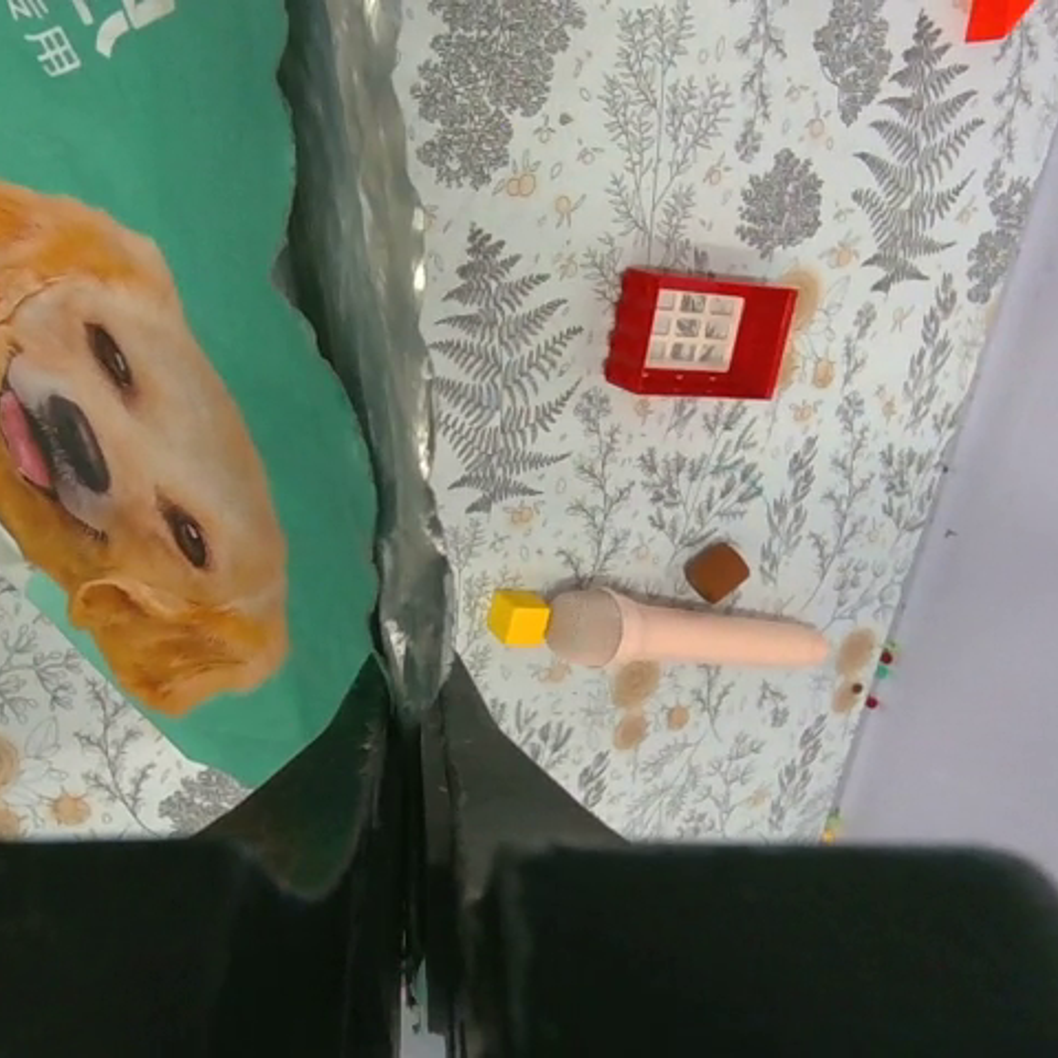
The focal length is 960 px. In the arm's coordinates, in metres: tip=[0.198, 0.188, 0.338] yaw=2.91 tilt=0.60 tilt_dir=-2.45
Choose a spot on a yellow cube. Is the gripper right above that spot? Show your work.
Yellow cube: at (519, 607)
Spot straight below the gripper: (140, 313)
Offset right in the picture ≈ 0.190 m
Offset up in the picture ≈ -0.180 m
Picture right, in the arm's axes = (cos(yaw), sin(yaw)) = (cos(2.91), sin(2.91)) = (-0.973, 0.230)
Picture up, in the arm's axes = (-sin(yaw), cos(yaw)) = (-0.230, -0.973)
Move = offset right · picture right + offset up · picture up = 0.190 · (-0.973, 0.230) + (-0.180) · (-0.230, -0.973) = (-0.143, 0.219) m
New position = tip + move = (0.198, 0.188) + (-0.143, 0.219) = (0.055, 0.407) m
Distance to move = √((-0.143)² + 0.219²) = 0.262 m
Lined up (within 0.02 m)? 0.262 ≥ 0.02, so no
